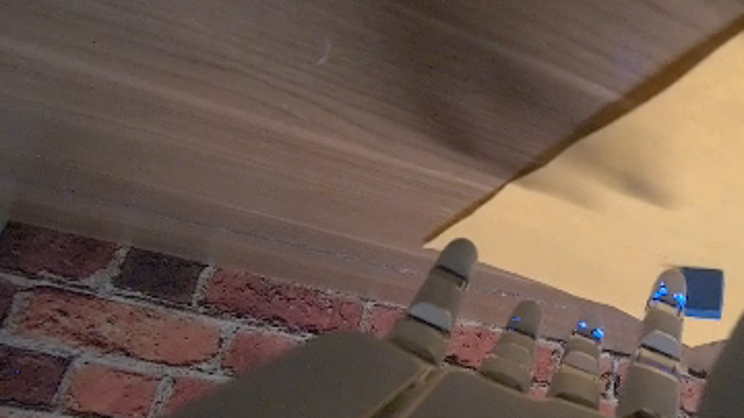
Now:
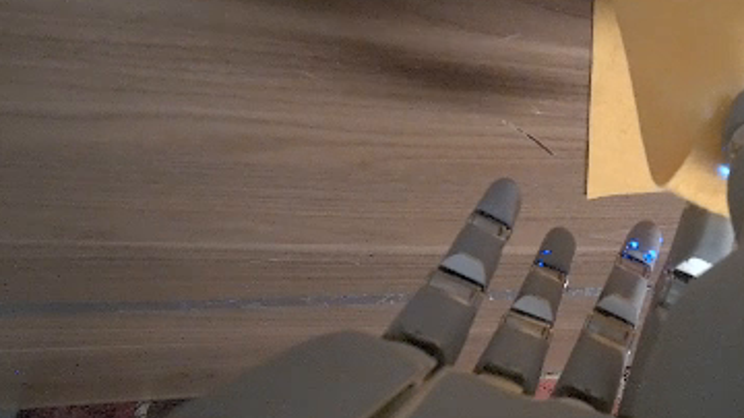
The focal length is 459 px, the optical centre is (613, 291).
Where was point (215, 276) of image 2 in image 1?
[189, 206]
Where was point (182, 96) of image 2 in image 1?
[158, 124]
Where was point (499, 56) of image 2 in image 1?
[436, 177]
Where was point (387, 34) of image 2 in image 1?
[336, 143]
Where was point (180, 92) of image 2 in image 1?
[156, 122]
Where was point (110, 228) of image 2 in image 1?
[94, 162]
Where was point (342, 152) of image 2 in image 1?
[300, 182]
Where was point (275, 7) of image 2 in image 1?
[238, 109]
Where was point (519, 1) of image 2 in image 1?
[451, 159]
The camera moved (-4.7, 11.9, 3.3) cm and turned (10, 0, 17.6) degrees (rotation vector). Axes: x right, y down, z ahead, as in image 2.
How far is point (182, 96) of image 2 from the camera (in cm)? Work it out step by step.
Match in image 1: (158, 124)
Lens distortion: small, but non-square pixels can throw off triangulation
Depth by eye ≈ 20.9 cm
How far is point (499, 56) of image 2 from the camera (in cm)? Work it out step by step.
Match in image 1: (436, 177)
Lens distortion: small, but non-square pixels can throw off triangulation
Depth by eye ≈ 21.5 cm
